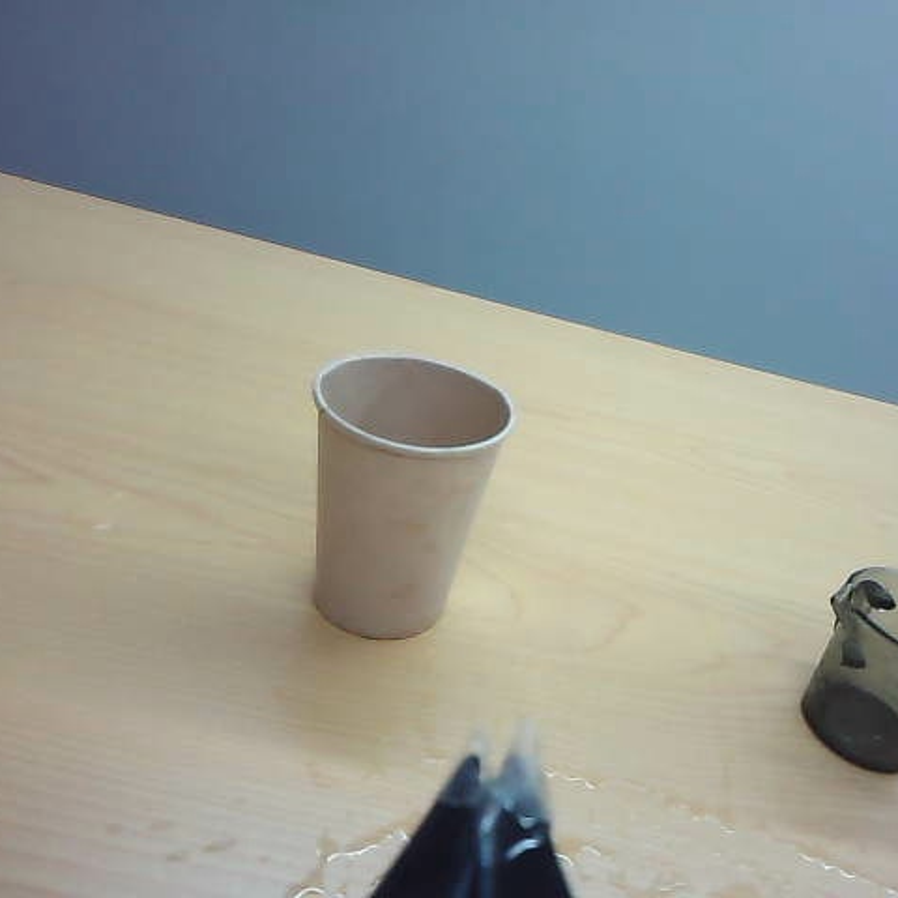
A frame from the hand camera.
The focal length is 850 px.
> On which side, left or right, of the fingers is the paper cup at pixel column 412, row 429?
Left, as far as I can tell.
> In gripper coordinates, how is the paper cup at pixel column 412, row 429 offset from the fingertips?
It's 5.8 cm to the left, 8.1 cm down and 24.4 cm forward.
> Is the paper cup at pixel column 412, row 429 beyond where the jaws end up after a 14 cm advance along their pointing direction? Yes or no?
yes
